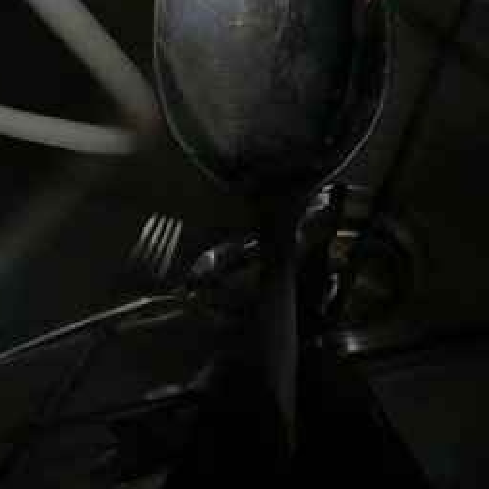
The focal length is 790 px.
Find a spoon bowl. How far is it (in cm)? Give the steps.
Location: (274, 4)
Endpoints: (154, 4), (387, 16)
Span in the image = √((387 - 154)² + (16 - 4)²) = 233 px
Physical span ≈ 3.7 cm
Depth = focal length × physical span / span in the image = 790 × 3.7 / 233 = 12.5 cm
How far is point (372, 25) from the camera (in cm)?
12.1
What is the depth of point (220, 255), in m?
0.397
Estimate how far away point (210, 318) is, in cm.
37.4
